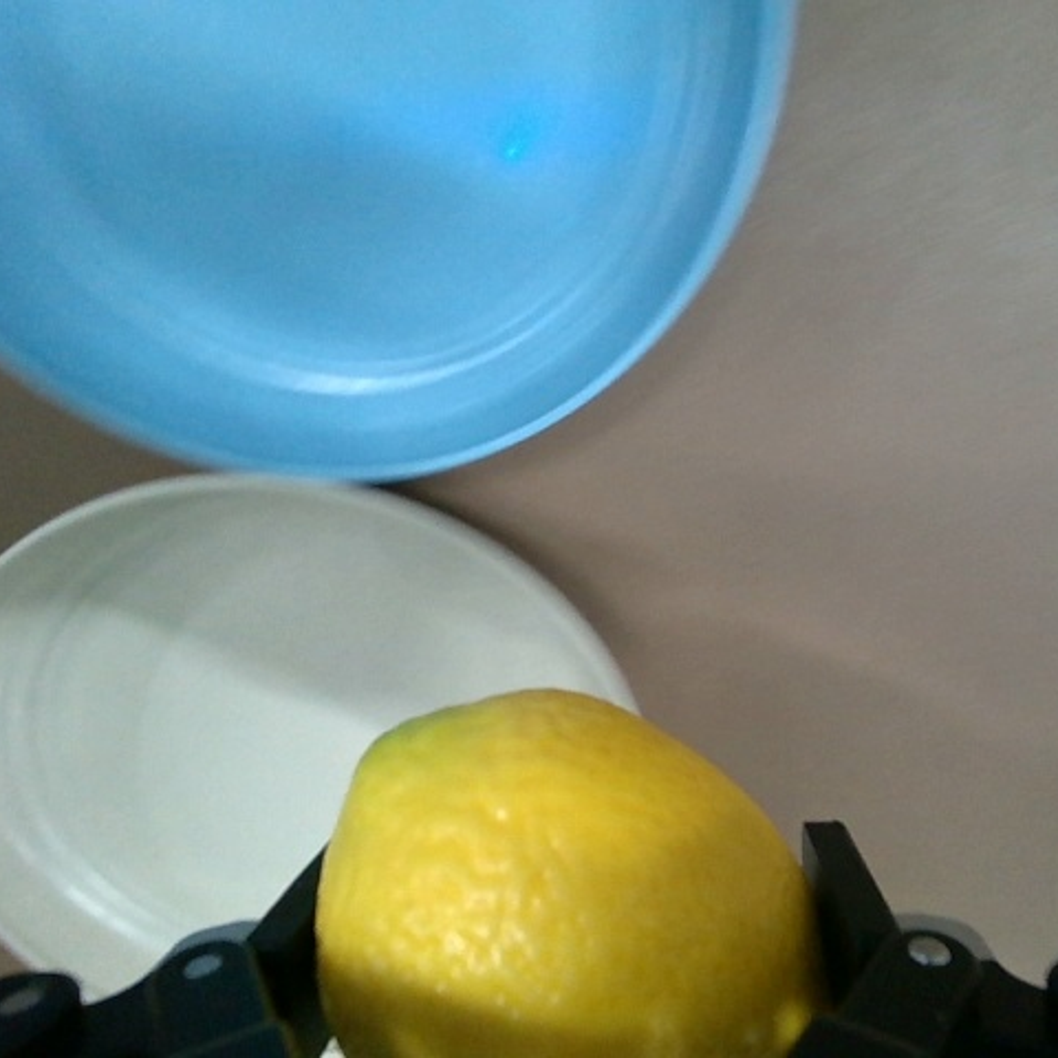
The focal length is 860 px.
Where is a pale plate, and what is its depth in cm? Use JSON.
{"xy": [173, 671], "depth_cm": 24.9}
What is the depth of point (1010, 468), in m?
0.221
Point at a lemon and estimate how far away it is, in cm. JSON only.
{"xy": [549, 882], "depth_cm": 11.6}
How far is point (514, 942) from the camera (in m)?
0.112
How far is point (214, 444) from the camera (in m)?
0.204
